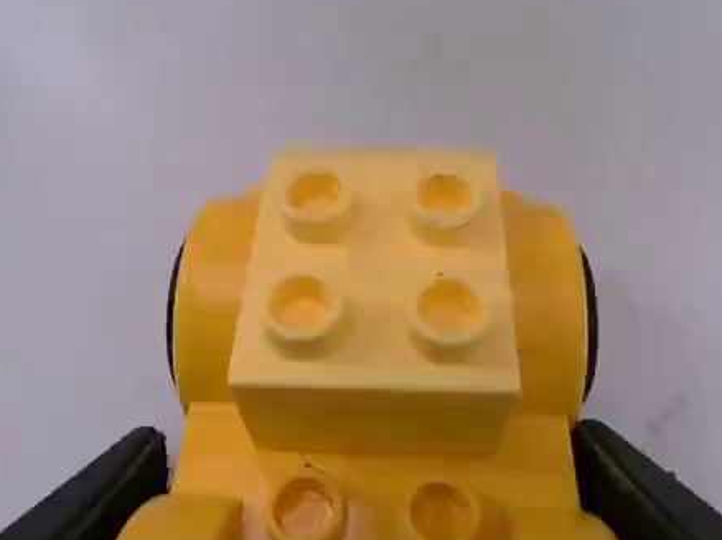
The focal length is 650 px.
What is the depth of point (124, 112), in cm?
15.6
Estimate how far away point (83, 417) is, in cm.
11.0
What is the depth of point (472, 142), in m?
0.148
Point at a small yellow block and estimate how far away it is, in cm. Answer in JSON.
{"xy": [373, 344], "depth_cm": 7.3}
